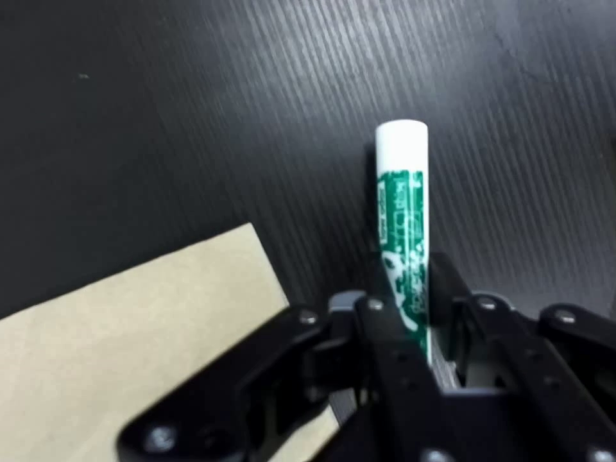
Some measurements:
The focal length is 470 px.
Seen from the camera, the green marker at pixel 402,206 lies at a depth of 16cm.
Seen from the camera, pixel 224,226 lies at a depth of 19cm.
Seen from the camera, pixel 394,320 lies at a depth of 12cm.
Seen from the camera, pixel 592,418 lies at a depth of 8cm.
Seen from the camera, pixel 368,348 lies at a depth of 10cm.
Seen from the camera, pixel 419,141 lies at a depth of 16cm.
